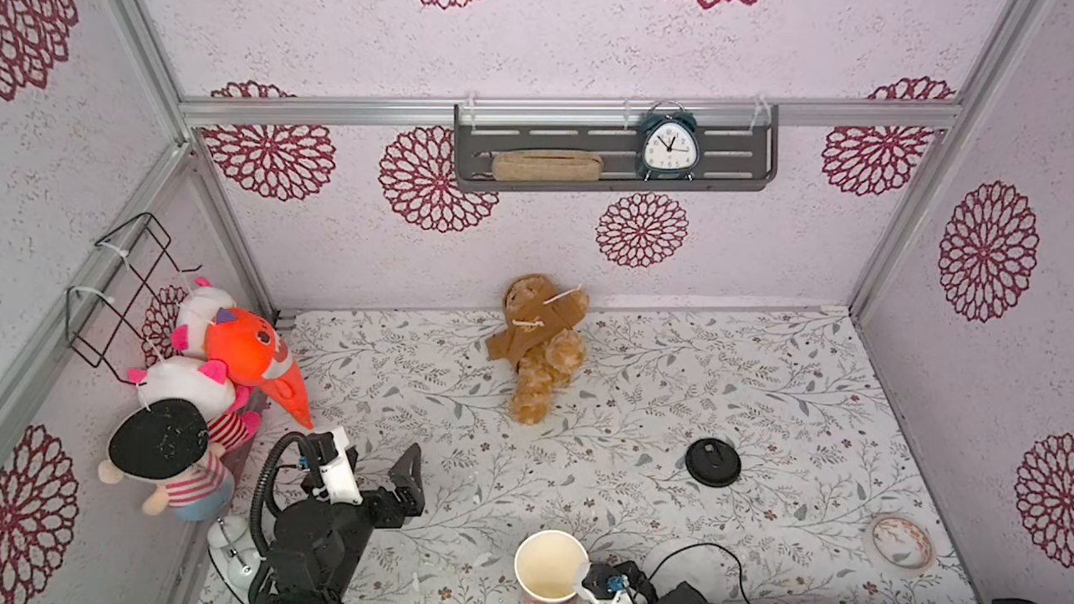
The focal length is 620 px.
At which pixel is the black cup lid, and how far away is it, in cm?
(712, 462), 100.7 cm
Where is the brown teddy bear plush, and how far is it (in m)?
(540, 332), 1.091 m
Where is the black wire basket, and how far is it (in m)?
(107, 317), 0.768 m
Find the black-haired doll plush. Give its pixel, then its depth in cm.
(170, 444), 78.4 cm
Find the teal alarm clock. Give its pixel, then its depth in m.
(669, 147), 0.916 m
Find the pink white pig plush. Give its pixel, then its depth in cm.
(186, 374), 85.8 cm
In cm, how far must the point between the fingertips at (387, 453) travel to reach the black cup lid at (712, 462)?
52.1
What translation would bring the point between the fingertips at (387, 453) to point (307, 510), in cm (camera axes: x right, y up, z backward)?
-3.5, -3.2, 18.4
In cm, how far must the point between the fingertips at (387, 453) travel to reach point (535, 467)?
28.9
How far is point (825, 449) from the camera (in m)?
1.039
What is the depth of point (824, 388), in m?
1.123
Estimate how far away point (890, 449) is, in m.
1.039
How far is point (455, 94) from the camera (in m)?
0.942
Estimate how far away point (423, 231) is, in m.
1.139
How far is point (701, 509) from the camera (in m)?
0.975
